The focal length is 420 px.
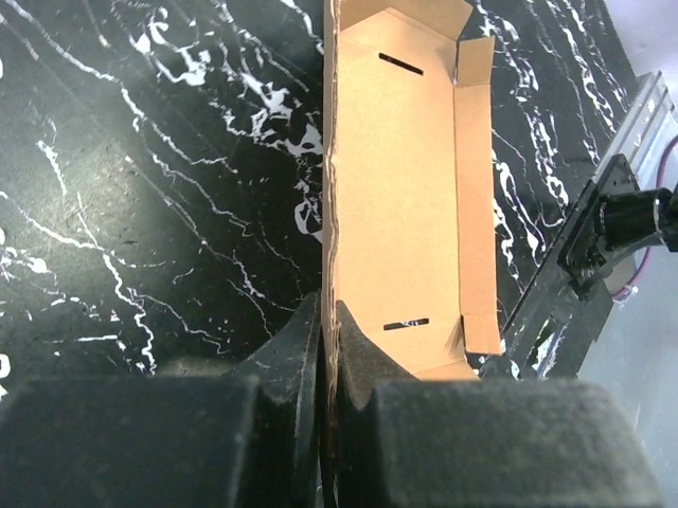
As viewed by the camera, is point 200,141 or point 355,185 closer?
point 200,141

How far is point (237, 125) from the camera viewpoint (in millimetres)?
255

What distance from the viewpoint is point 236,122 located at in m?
0.25

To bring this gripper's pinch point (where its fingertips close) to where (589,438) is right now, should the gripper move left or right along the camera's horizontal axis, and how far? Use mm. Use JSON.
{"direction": "right", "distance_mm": 21}

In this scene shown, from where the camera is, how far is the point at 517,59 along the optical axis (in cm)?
41.7

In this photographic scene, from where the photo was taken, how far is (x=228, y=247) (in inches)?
9.72

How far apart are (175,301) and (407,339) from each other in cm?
16.5

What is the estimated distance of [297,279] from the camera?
270mm

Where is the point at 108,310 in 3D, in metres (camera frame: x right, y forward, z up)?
(-0.114, 0.212, -0.028)

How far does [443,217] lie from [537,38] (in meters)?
0.26

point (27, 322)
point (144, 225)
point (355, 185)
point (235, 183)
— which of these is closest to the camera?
point (27, 322)

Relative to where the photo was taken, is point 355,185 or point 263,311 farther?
point 355,185

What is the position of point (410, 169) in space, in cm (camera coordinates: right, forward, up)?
(5.9, 31.1, 6.5)

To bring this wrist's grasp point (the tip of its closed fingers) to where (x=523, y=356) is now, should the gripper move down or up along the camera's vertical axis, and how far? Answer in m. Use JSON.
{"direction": "down", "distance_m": 0.077}

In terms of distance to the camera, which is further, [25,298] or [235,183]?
[235,183]

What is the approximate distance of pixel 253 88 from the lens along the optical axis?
0.26m

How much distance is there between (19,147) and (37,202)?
0.03 m

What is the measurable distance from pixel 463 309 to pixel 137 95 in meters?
0.28

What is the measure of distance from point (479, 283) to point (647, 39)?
0.51 meters

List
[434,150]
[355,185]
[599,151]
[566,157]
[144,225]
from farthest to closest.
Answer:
[599,151] → [566,157] → [434,150] → [355,185] → [144,225]

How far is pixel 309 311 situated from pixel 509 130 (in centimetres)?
35.6

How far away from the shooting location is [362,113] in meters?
0.28

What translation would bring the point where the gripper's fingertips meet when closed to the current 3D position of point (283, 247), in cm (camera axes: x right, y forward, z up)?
(-2.9, 11.7, 2.5)

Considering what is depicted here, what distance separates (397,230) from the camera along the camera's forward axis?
302 mm

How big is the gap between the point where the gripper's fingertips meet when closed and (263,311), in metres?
0.12

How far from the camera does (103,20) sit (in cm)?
21.8

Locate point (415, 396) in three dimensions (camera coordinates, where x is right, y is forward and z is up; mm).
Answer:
(7, 33, -11)
